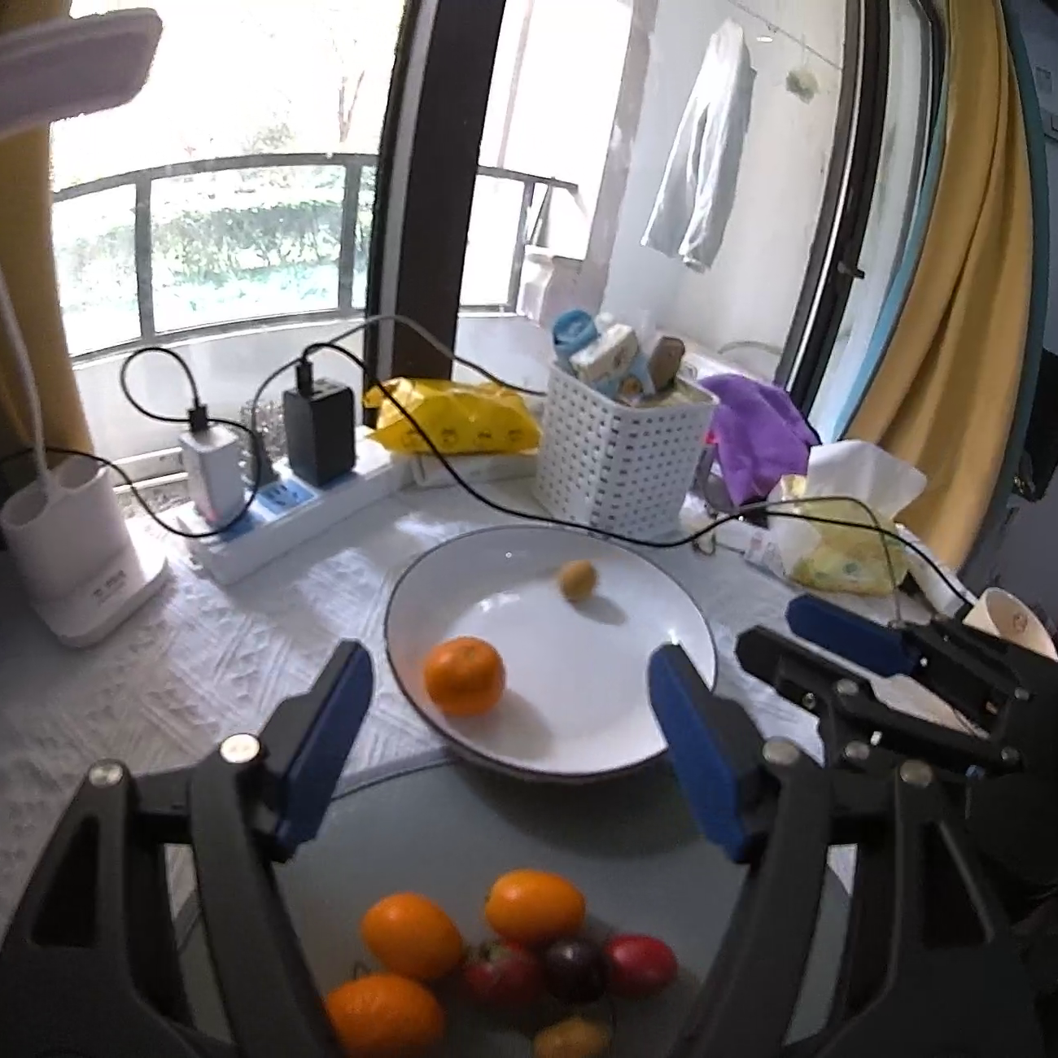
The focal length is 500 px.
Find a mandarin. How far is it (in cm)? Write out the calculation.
Pixel: (465, 674)
Opposite edges: (422, 677), (505, 677)
Apparent size = 505 − 422 = 83 px
True size ≈ 3.8 cm
Distance = focal length × true size / apparent size = 500 × 3.8 / 83 = 22.9 cm
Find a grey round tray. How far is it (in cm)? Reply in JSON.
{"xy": [430, 820], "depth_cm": 18.7}
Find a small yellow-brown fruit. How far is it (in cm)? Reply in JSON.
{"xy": [576, 579], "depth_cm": 30.2}
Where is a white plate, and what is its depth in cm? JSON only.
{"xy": [576, 732], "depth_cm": 22.8}
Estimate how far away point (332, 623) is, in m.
0.274
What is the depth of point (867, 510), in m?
0.326
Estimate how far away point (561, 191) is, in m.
0.479
